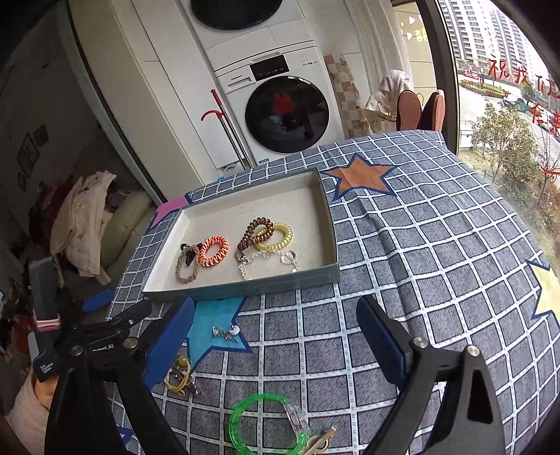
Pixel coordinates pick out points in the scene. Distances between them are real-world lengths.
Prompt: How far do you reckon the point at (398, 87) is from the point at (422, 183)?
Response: 0.719 meters

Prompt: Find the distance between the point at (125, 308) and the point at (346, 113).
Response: 1.451 meters

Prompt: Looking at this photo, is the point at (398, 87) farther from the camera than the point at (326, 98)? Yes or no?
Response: no

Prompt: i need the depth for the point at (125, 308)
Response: 0.331 meters

